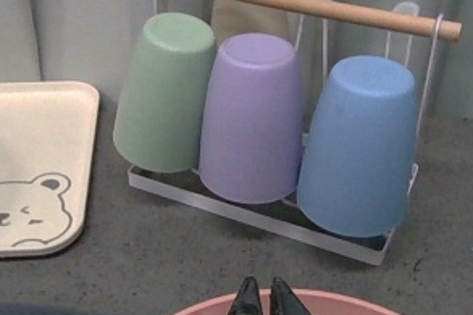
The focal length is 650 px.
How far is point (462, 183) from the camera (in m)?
0.590
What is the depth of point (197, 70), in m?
0.458
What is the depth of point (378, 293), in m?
0.472
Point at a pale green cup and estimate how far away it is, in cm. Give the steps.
Pixel: (173, 54)
Edges: (151, 170), (177, 13)
Apparent size = sqrt((177 - 151)^2 + (170 - 13)^2) = 159 px
True size: about 12.2 cm
Distance = focal length * true size / apparent size = 650 * 12.2 / 159 = 49.9 cm
